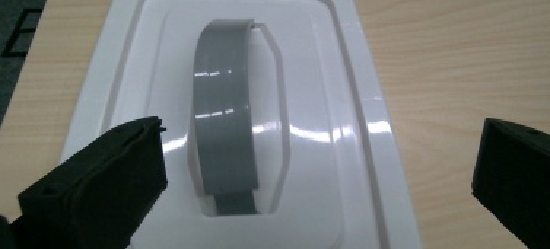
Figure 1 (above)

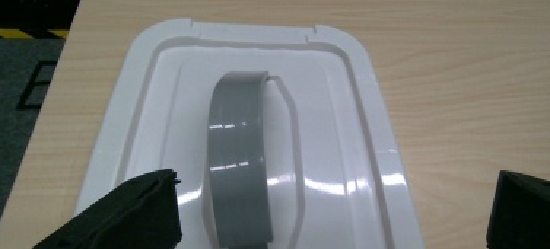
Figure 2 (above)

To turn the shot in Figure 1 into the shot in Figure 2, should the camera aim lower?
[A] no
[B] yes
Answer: A
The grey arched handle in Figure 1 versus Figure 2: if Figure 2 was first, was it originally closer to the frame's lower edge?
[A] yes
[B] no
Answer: A
